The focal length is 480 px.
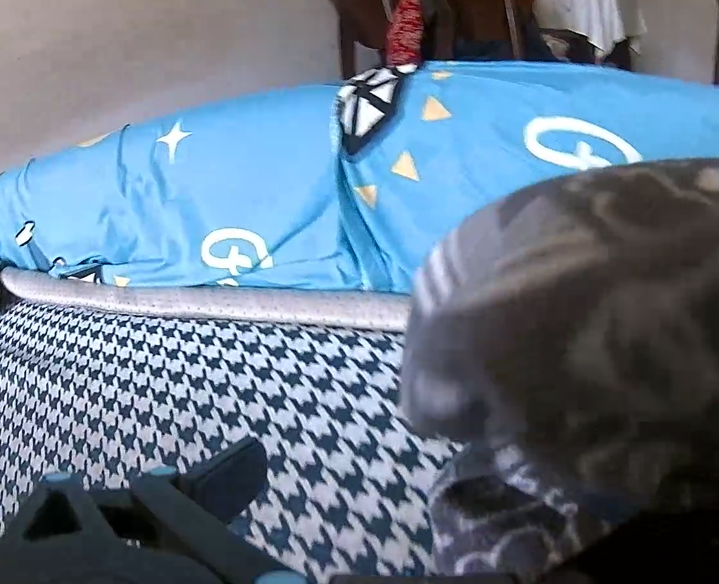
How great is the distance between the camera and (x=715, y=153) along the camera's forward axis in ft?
0.796

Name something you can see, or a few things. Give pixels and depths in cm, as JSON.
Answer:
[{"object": "blue sheet", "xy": [257, 194], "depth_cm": 38.9}, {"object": "houndstooth cover", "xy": [122, 401], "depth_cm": 34.0}]

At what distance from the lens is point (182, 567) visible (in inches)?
2.44

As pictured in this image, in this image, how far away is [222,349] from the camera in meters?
0.365

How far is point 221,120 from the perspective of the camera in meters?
0.394

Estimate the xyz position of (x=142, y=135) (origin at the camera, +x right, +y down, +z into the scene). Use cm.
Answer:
(-22.5, -16.2, 44.1)

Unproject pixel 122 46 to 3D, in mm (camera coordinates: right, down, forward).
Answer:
(-686, -692, 1108)

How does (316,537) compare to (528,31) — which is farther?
(528,31)

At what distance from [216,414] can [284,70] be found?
151.2 centimetres

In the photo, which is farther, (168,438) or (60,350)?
(60,350)

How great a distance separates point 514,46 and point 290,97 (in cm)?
103.6

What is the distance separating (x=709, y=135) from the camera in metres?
0.241

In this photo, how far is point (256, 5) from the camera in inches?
54.95

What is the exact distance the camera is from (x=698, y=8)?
2411mm

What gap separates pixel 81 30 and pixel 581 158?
4.324 feet

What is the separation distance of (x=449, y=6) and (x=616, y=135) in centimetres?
118.5

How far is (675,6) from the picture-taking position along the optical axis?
2513mm

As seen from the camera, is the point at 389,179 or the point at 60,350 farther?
the point at 60,350
